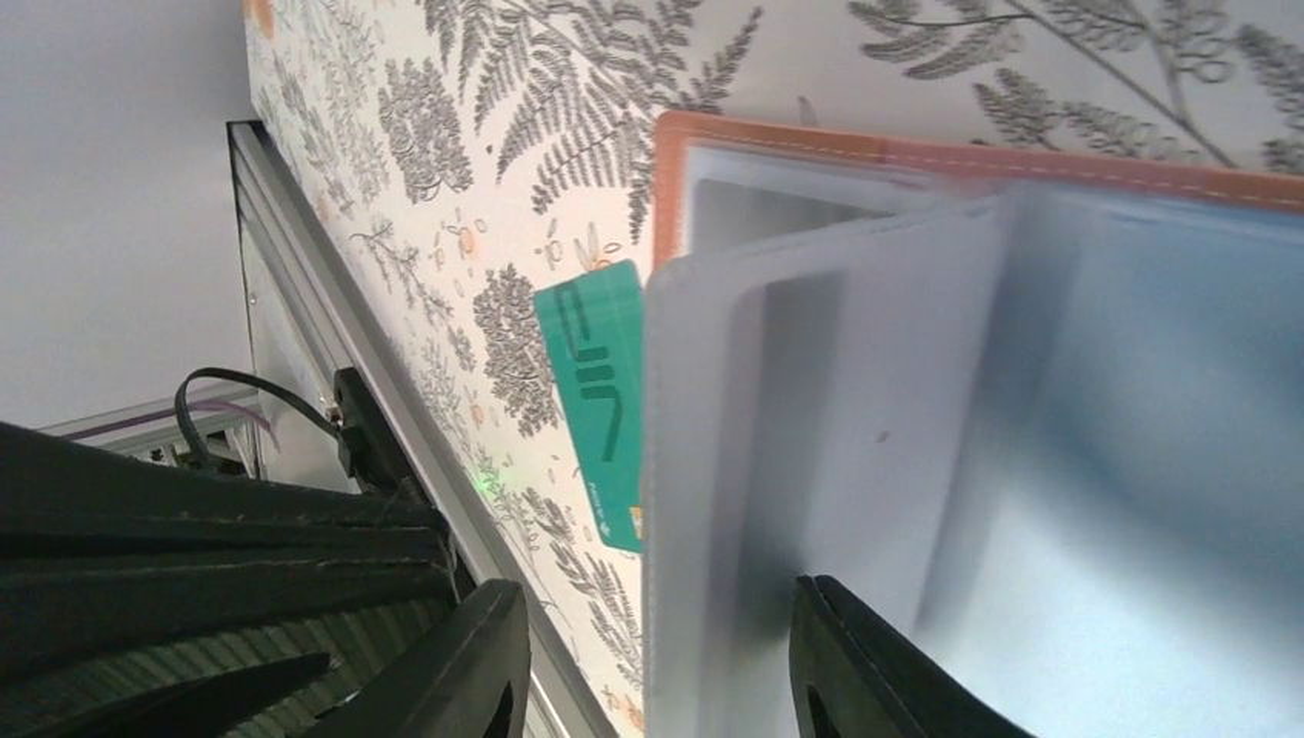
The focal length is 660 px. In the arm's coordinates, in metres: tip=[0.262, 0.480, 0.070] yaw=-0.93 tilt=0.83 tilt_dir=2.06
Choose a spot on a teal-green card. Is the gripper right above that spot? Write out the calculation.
Teal-green card: pixel (591, 308)
Where the gripper would land: (880, 481)
Error right in the image ≈ -0.092 m
Error up in the image ≈ 0.021 m
Image right, in the arm's axes = (cos(yaw), sin(yaw)) = (cos(-0.93), sin(-0.93)) = (0.598, -0.802)
Image up, in the arm's axes = (-sin(yaw), cos(yaw)) = (0.802, 0.598)
Move = error right × image right + error up × image up = -0.092 × (0.598, -0.802) + 0.021 × (0.802, 0.598) = (-0.038, 0.086) m
Target = tip + move = (0.262, 0.480) + (-0.038, 0.086) = (0.224, 0.566) m
Length of the move = √((-0.038)² + 0.086²) = 0.094 m
Lined up (within 0.02 m)? 0.094 ≥ 0.02, so no
